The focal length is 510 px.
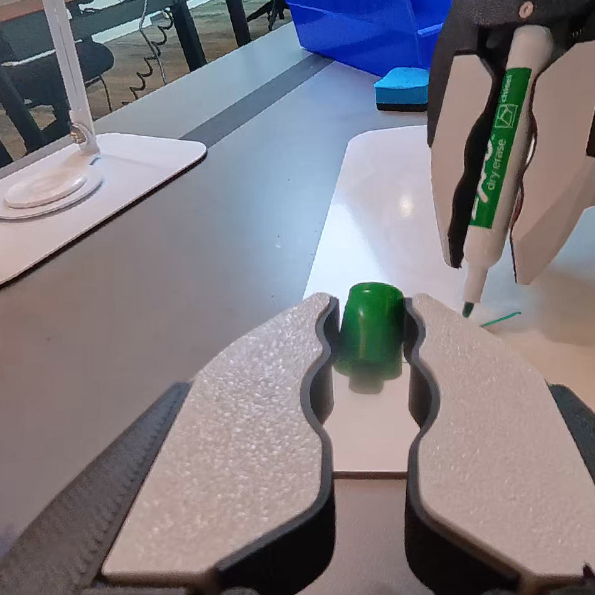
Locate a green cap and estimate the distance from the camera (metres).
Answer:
(370,332), 0.127 metres

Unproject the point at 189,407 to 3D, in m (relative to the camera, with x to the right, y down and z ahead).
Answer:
(-0.018, 0.020, 0.092)

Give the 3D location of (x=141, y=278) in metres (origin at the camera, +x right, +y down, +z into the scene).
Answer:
(-0.091, -0.010, 0.329)

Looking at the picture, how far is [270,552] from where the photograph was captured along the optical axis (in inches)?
2.58

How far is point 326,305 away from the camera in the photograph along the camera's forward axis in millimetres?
119

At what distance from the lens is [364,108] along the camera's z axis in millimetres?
482

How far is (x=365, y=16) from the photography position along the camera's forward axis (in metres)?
0.511

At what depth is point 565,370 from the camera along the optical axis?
19.4 cm

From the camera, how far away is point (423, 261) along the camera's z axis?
275 mm

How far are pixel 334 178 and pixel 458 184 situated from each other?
16.8 cm

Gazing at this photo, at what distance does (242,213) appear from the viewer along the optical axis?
368 mm

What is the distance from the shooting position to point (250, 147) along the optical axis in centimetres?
46.3
